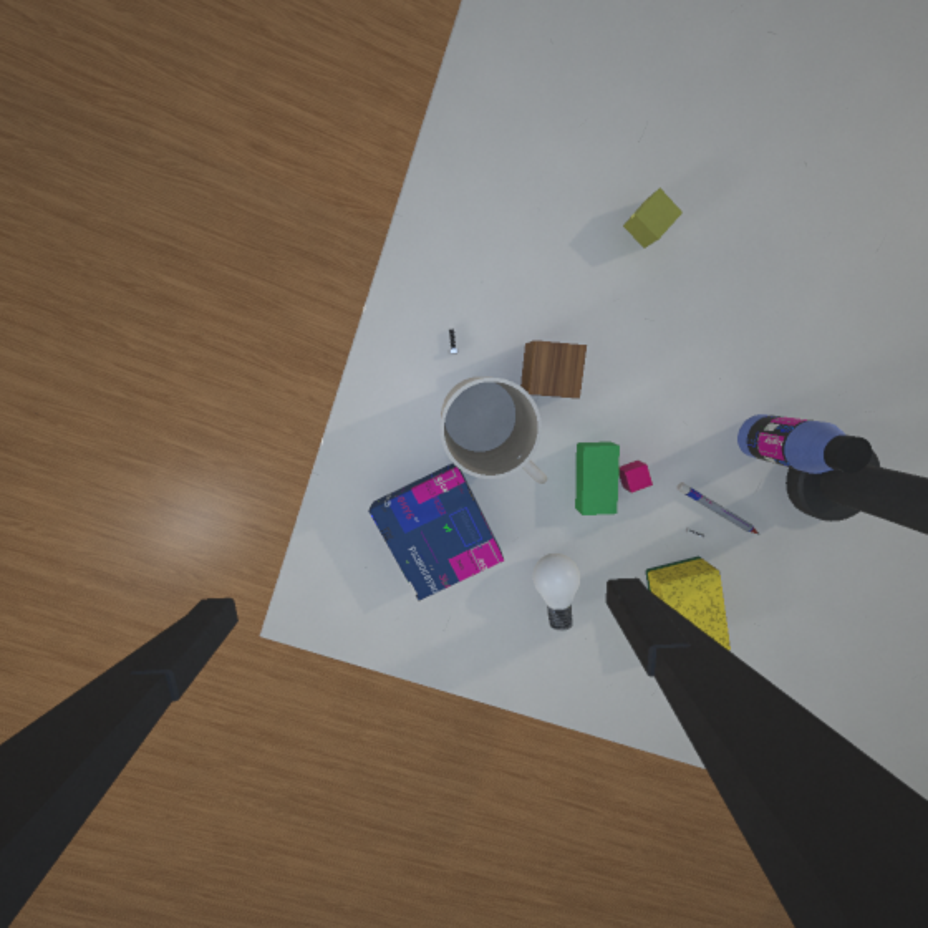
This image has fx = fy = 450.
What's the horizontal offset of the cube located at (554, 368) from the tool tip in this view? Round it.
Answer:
10 centimeters right
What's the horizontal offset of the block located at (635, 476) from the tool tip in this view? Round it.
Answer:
19 centimeters right
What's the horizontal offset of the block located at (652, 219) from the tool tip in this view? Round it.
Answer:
19 centimeters right
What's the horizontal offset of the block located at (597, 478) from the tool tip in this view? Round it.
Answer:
15 centimeters right
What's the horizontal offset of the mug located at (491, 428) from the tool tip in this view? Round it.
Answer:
5 centimeters right
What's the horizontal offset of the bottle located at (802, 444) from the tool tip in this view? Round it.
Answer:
31 centimeters right
